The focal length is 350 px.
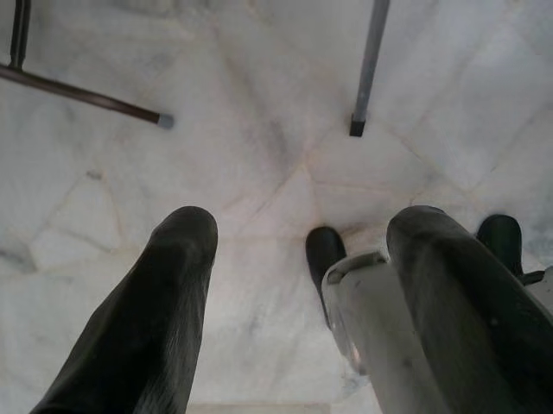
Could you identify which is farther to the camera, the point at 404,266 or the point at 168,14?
the point at 168,14

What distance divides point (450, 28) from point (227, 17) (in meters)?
0.376

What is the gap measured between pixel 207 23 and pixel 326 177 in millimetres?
336

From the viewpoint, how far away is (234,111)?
602 millimetres

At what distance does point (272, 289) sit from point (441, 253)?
55.7 cm

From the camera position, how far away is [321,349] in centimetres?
62.2

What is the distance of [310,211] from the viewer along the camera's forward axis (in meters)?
0.601

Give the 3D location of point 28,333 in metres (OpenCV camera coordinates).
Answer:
(-0.478, 0.237, 0.658)

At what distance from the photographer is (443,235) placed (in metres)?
0.079

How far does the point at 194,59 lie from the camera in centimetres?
60.0

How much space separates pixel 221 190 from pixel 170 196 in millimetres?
92

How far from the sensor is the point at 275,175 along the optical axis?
0.605m

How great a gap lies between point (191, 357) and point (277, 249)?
20.98 inches

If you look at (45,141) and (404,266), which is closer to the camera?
(404,266)

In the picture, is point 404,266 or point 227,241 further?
point 227,241

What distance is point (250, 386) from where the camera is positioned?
0.638 metres

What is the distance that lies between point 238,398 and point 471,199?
547 mm

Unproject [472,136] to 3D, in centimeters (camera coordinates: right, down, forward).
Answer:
(32.5, -12.3, 58.0)

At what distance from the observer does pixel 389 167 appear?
23.26 inches

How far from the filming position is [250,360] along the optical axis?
2.080 feet

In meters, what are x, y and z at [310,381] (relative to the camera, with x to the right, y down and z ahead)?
(0.058, 0.312, 0.628)
